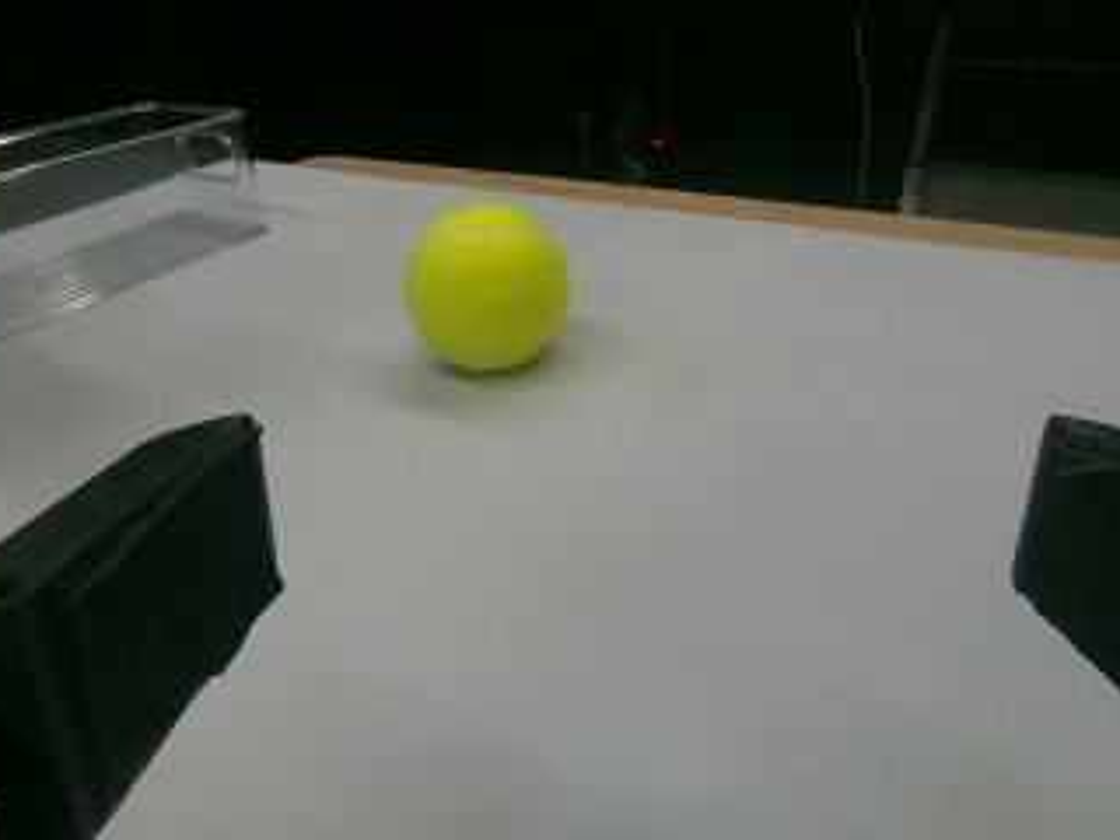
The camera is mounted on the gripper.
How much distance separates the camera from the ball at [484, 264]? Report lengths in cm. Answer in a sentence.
Looking through the camera, the ball at [484, 264] is about 27.6 cm away.

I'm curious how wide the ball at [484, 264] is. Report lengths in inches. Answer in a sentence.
The physical width of the ball at [484, 264] comes out to 2.4 in.

